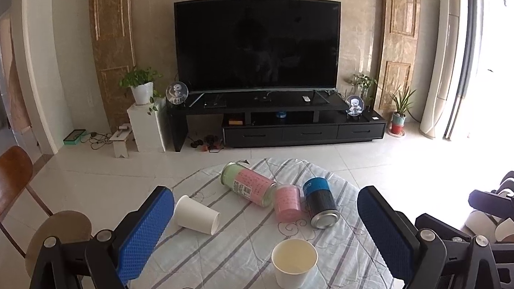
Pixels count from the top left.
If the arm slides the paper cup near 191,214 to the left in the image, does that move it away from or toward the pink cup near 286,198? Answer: away from
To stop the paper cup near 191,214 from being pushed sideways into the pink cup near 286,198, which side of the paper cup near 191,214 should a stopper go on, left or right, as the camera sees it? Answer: right
